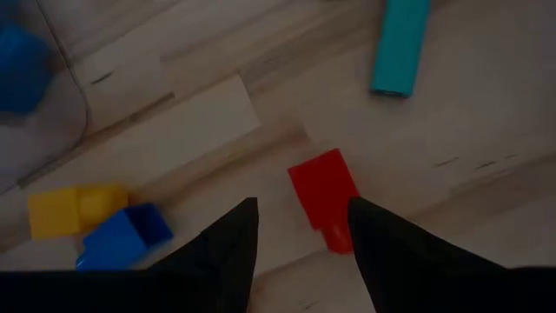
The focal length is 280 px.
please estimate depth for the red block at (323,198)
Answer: 15.7cm.
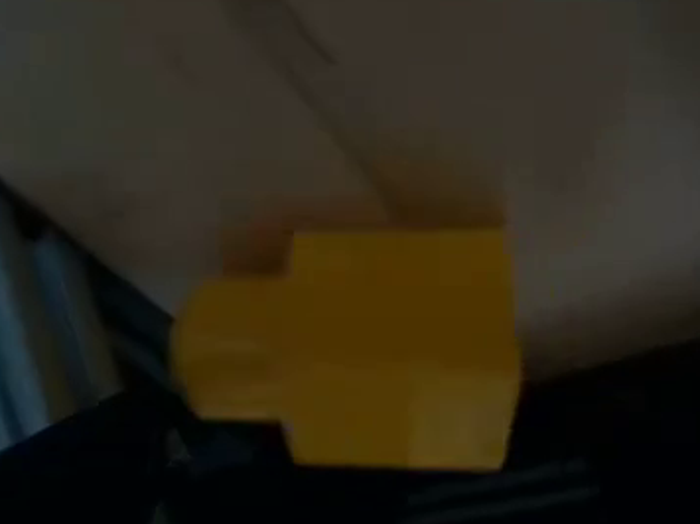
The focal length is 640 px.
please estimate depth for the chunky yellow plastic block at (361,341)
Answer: 10.0cm.
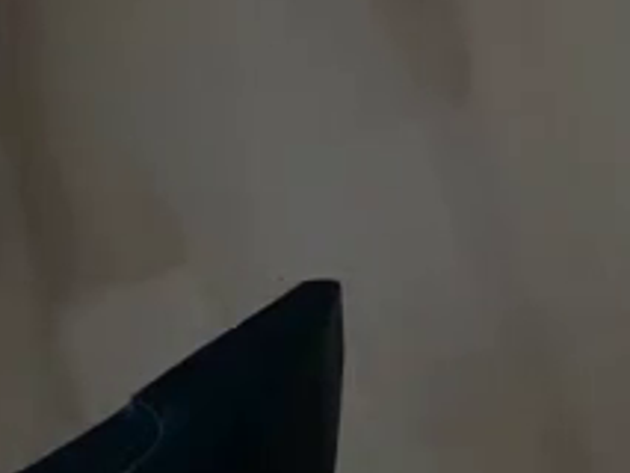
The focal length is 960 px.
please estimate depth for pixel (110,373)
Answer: 28.9cm.
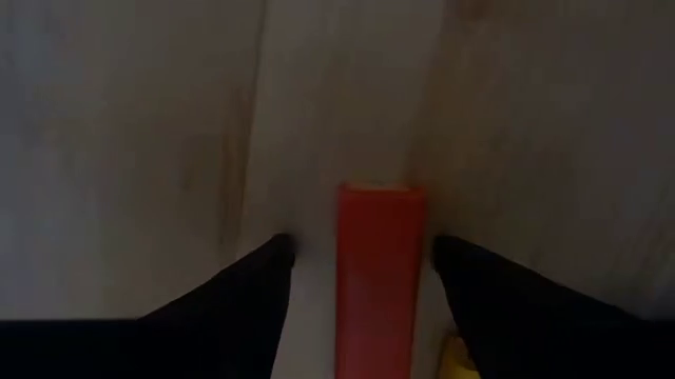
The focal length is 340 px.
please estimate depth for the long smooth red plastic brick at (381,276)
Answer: 8.7cm.
